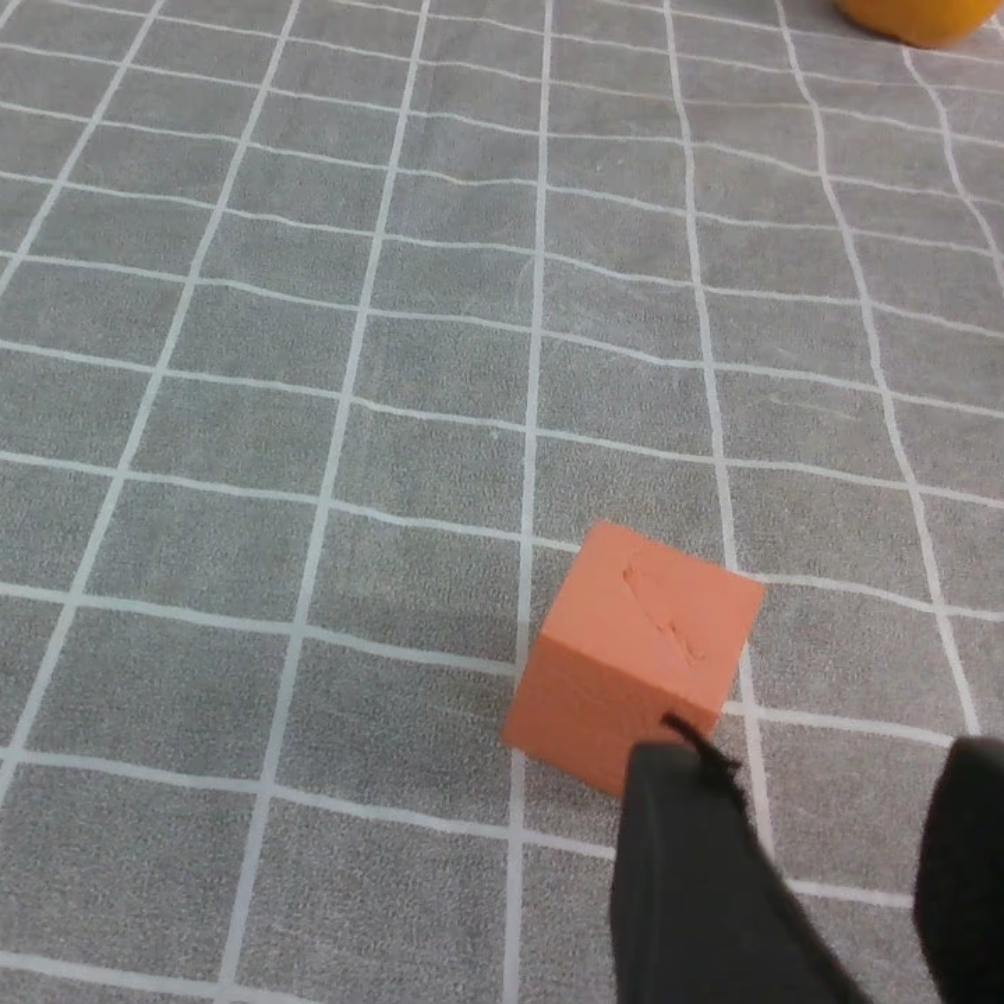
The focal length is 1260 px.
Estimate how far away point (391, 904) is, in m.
0.22
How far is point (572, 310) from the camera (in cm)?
35.7
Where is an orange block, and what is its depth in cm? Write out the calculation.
Position in the image: (653, 611)
Opposite edges: (583, 779), (682, 553)
Apparent size = √((682 − 583)² + (779 − 553)²) = 247 px
Real size ≈ 4.7 cm
Distance from the camera = focal length × real size / apparent size = 1260 × 4.7 / 247 = 24.0 cm
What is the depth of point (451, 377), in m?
0.33
